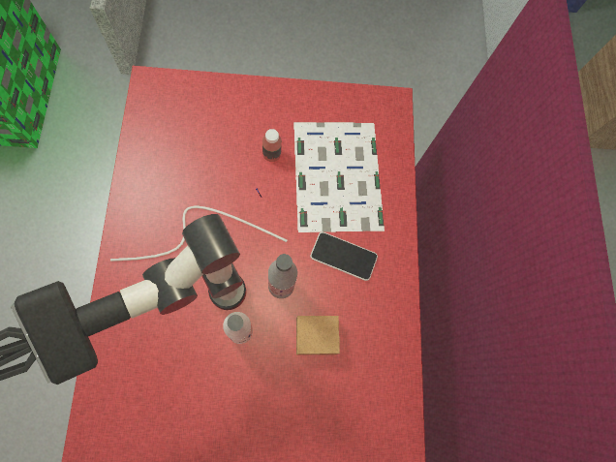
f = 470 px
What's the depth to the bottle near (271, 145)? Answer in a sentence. It's 1102 mm away.
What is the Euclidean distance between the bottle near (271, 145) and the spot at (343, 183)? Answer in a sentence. I get 203 mm.
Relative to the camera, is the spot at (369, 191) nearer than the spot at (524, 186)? No.
